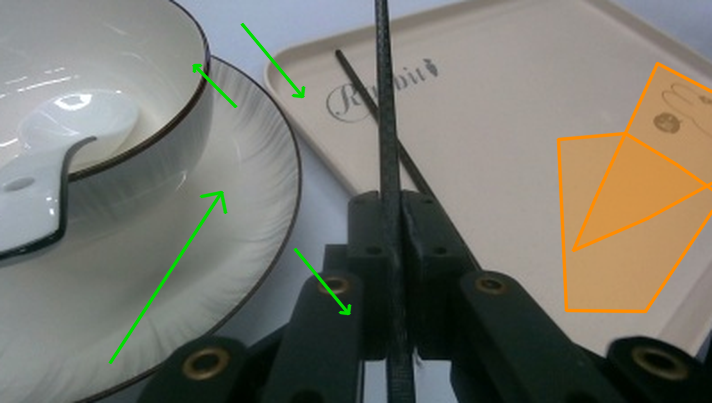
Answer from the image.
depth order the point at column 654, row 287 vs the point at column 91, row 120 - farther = point at column 654, row 287
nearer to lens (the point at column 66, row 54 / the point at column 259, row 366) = point at column 259, row 366
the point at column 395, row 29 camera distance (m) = 0.298
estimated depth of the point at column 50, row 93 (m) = 0.164
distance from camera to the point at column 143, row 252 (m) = 0.162
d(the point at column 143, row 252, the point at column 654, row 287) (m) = 0.256
